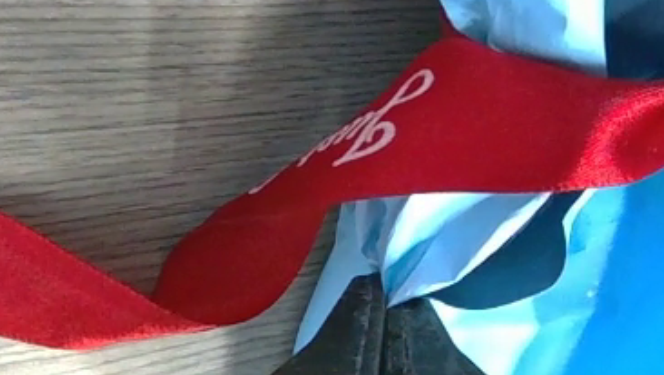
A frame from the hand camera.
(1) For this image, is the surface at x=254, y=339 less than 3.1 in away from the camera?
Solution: nope
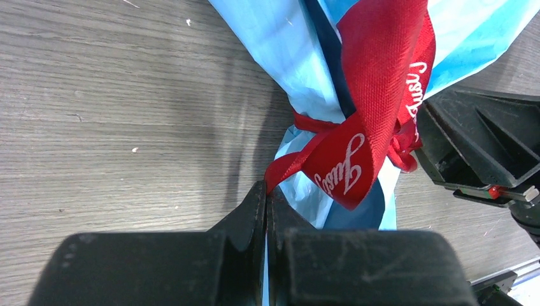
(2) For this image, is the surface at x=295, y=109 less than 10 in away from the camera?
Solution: yep
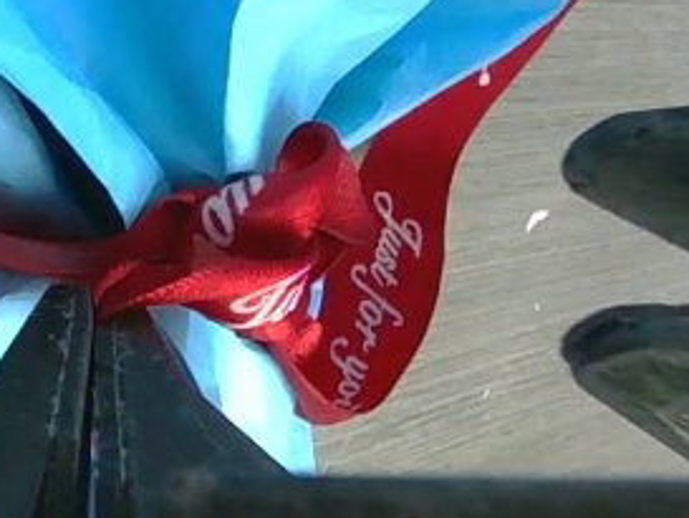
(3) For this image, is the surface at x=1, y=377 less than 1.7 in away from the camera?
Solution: nope
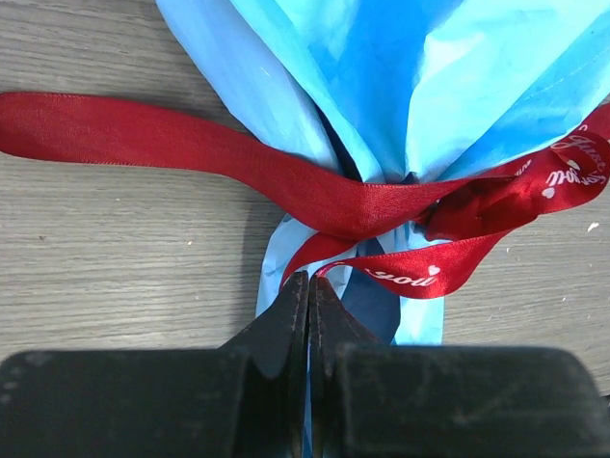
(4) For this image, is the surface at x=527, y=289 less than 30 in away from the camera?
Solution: yep
